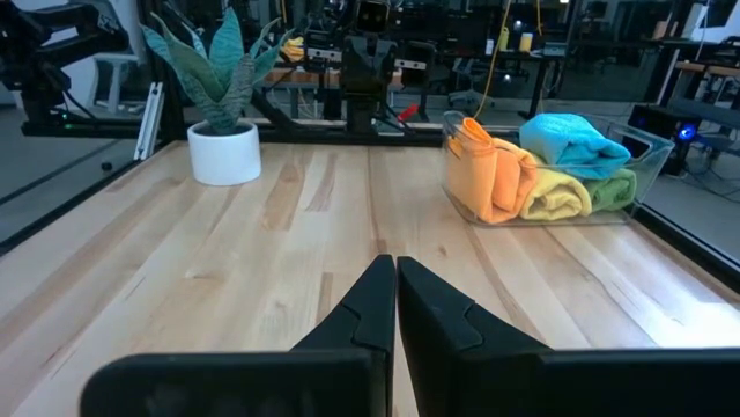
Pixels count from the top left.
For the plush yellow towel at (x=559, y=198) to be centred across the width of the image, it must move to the left.
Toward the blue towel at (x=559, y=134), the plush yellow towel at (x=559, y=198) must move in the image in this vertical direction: up.
